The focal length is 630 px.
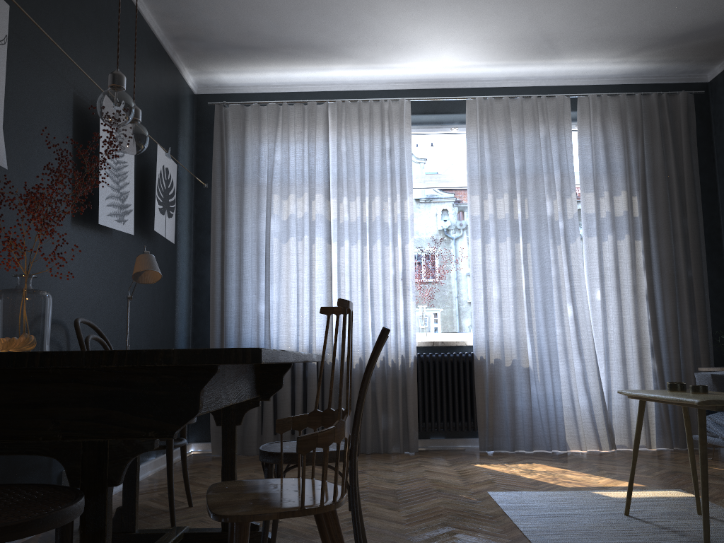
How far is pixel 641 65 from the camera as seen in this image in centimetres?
502

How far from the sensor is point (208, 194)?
5.17 meters

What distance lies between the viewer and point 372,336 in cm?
479

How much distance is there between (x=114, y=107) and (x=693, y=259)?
443cm

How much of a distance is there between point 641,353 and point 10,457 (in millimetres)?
4185

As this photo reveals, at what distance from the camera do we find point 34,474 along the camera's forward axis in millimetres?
2681

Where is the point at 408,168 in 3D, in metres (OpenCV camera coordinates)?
(0.37, -0.90, 5.00)

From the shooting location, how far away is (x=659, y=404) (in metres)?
4.73

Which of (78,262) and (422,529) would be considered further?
(78,262)

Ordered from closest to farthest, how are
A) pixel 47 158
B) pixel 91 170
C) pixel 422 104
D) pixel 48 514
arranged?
pixel 48 514 → pixel 91 170 → pixel 47 158 → pixel 422 104

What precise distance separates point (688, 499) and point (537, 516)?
85 centimetres

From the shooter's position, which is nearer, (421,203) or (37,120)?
(37,120)

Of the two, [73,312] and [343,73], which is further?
[343,73]

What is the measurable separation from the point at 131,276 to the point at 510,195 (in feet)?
9.42

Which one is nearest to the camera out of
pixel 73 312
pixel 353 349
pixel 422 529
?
pixel 422 529

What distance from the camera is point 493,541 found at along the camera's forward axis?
2396 millimetres

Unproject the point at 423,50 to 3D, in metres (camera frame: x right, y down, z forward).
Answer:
(0.46, -1.74, 4.71)

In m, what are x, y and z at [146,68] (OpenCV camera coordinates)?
(-1.42, -1.41, 4.14)

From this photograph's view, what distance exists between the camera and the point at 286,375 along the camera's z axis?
4.80 m

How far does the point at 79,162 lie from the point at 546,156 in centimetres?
342

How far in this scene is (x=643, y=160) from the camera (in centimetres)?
492

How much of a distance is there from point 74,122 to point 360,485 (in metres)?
2.43

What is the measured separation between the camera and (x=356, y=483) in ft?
6.86
